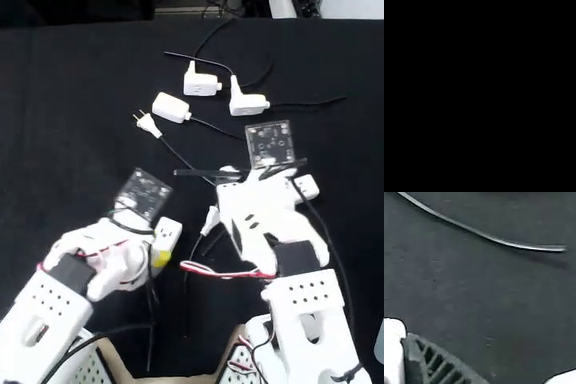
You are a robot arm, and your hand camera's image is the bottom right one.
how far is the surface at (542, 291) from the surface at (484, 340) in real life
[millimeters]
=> It's about 43 millimeters.
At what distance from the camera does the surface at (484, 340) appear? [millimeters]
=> 231 millimeters, roughly.
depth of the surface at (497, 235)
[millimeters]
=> The surface at (497, 235) sits about 260 millimeters away.
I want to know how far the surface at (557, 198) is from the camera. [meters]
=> It's roughly 0.274 meters from the lens.
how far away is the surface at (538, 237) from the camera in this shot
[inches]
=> Its depth is about 10.3 inches.
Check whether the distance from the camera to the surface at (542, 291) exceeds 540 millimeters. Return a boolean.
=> false
